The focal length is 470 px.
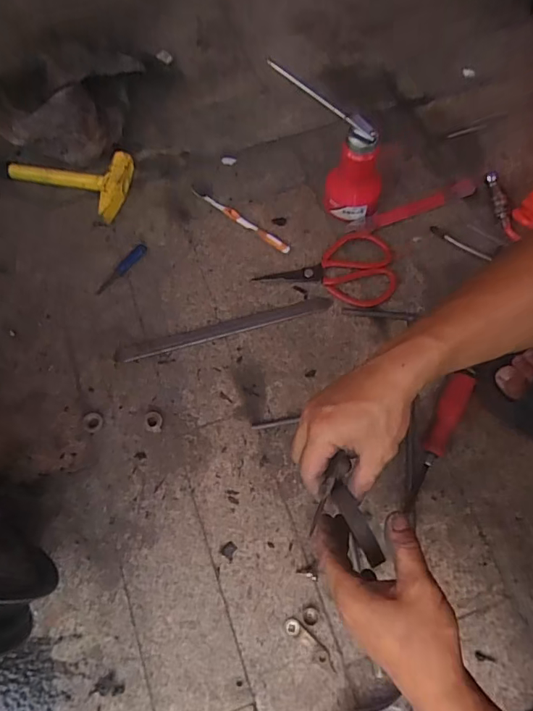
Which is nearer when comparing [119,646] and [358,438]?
[358,438]

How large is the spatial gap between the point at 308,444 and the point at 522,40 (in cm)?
83.8

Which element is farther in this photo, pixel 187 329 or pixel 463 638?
pixel 187 329

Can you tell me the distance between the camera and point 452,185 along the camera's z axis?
2.287 feet

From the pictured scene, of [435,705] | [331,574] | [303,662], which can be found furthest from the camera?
[303,662]

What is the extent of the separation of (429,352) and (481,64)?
66.1 cm

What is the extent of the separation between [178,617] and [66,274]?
0.462m

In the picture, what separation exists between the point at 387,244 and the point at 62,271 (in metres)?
0.453

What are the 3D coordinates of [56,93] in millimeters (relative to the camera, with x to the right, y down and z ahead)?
(-290, -362, 650)

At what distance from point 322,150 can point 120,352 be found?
0.421m

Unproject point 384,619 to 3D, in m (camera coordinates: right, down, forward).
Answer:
(0.080, 0.179, 0.319)

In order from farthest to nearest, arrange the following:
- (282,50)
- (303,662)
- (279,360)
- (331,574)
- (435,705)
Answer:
(282,50) → (279,360) → (303,662) → (331,574) → (435,705)

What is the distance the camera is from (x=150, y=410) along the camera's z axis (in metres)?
0.588

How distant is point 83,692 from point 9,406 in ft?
1.098

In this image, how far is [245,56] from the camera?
2.409ft

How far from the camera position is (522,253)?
14.02 inches

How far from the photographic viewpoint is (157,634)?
51.0 cm

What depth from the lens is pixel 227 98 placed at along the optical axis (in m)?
0.717

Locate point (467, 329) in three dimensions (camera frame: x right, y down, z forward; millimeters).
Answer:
(154, -20, 361)

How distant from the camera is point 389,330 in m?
0.617

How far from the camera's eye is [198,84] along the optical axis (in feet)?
2.385

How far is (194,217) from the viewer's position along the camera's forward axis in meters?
0.671

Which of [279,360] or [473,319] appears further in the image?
[279,360]
